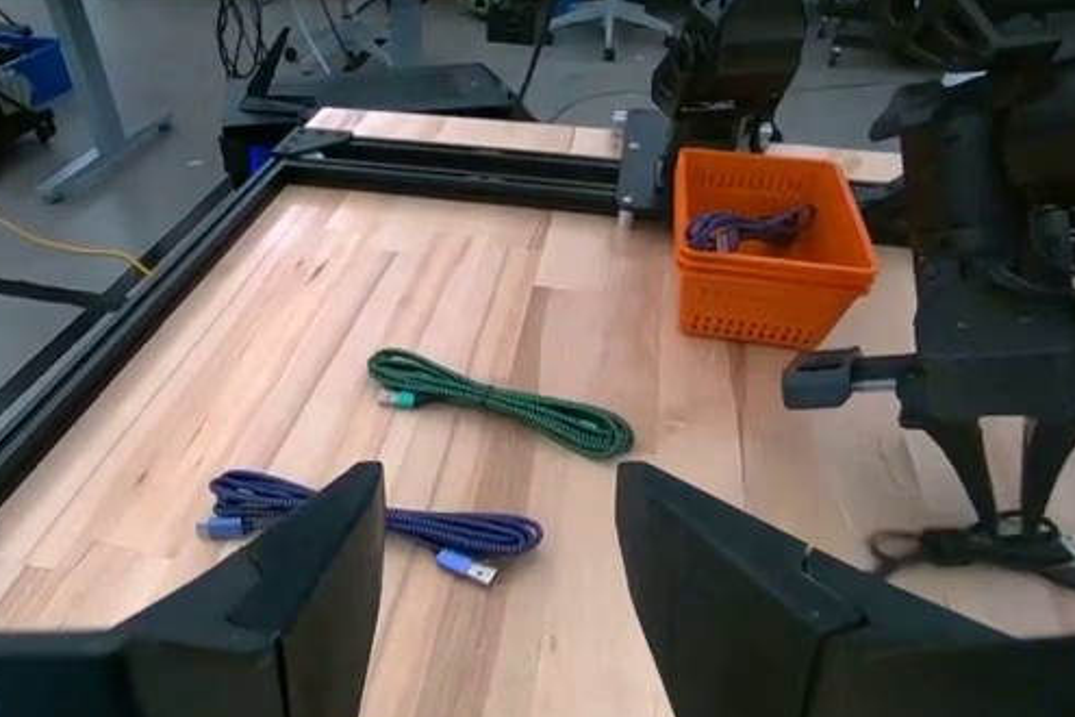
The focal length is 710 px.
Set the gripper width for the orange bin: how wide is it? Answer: about 11.6 cm
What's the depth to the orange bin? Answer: about 43.1 cm
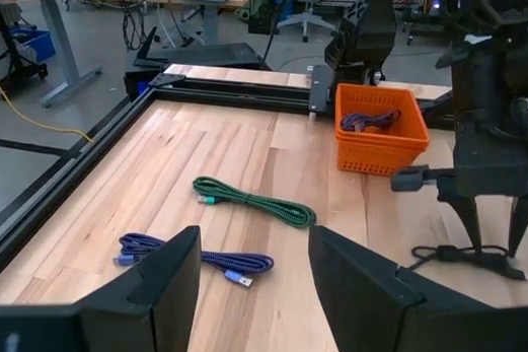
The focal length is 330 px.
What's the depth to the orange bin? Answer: about 43.4 cm
